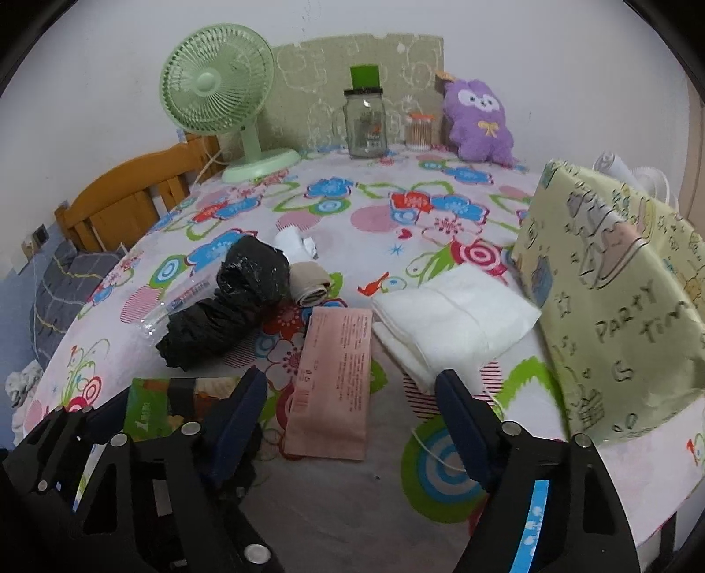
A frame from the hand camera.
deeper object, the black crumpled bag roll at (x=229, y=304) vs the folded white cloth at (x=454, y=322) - the black crumpled bag roll
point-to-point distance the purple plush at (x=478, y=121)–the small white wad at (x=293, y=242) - 44 cm
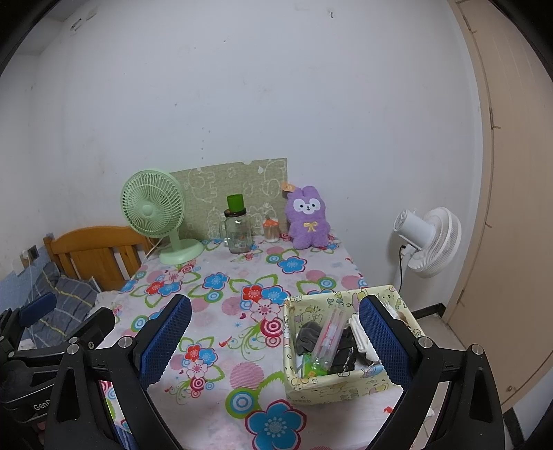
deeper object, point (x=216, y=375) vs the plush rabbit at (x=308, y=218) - the plush rabbit at (x=308, y=218)
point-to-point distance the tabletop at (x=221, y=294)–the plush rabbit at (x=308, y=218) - 36 cm
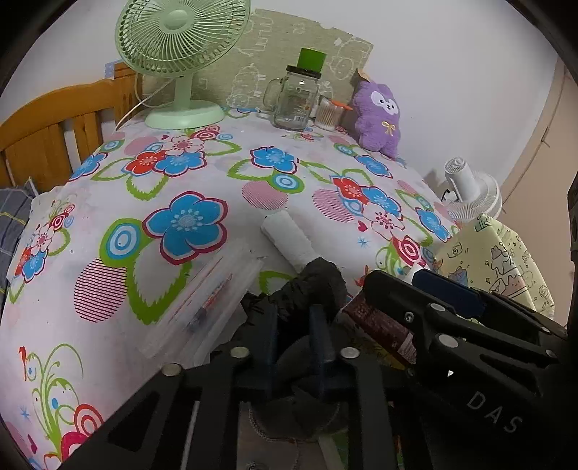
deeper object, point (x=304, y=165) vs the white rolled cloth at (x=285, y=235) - point (x=304, y=165)
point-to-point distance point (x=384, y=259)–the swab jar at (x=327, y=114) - 41 cm
